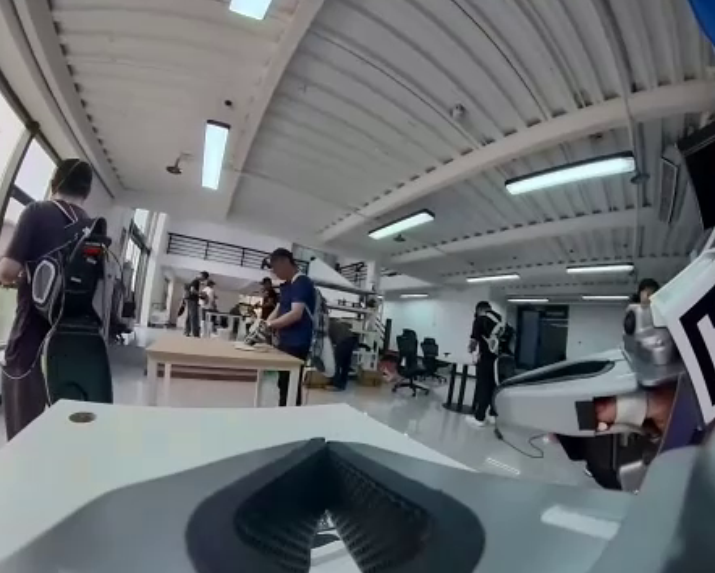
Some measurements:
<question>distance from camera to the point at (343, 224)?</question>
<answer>4.58 m</answer>
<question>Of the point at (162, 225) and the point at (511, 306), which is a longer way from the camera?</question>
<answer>the point at (511, 306)</answer>
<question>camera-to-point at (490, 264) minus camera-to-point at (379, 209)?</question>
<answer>1.94 m</answer>
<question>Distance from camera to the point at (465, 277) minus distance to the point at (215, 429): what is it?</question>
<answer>5.40 m</answer>
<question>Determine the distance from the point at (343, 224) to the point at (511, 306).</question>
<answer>4.56 m</answer>
